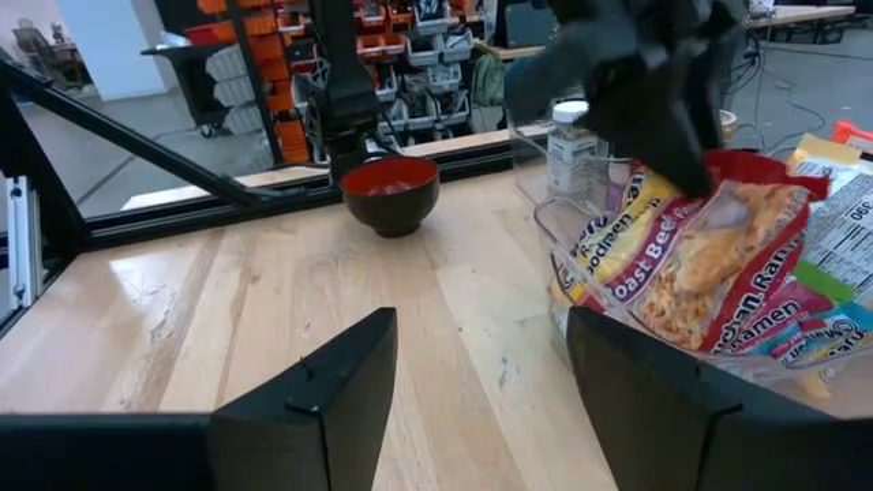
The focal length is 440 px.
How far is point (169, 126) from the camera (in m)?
3.922
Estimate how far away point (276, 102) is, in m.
2.497
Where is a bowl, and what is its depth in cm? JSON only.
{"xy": [371, 184], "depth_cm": 53.9}
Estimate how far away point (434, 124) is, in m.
2.299
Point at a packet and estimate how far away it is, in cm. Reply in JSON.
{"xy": [689, 259], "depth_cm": 20.9}
